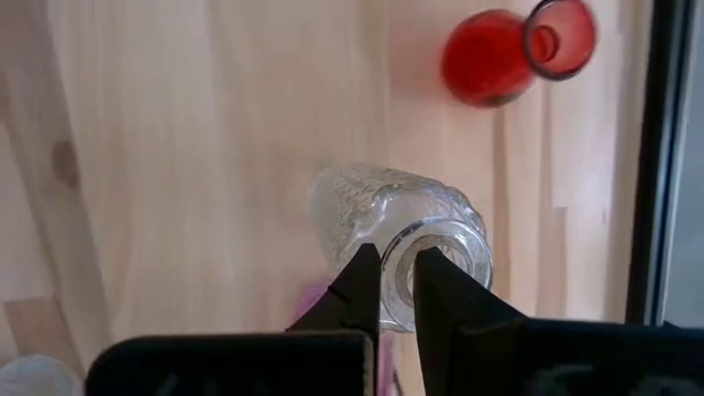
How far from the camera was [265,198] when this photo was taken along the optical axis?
241 mm

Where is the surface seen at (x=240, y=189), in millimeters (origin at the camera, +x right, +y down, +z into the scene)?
(-78, -5, 237)

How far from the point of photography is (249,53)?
22.0 centimetres

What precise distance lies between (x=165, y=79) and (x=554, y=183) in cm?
31.6

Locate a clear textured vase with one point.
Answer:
[384, 209]

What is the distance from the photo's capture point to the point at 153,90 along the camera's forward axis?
0.714 feet

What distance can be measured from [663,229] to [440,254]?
353 mm

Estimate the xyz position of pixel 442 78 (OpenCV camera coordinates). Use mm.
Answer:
(67, -95, 283)

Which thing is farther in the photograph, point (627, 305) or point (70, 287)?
point (627, 305)

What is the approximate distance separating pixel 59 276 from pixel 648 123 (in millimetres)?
506

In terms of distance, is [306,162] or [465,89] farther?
[465,89]

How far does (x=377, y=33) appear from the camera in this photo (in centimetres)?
22.8

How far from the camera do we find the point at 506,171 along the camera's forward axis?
1.011 feet

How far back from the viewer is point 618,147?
1.046 ft

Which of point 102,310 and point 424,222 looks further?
point 102,310

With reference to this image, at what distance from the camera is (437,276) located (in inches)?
3.22

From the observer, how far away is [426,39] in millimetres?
276

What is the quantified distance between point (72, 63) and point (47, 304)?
191mm
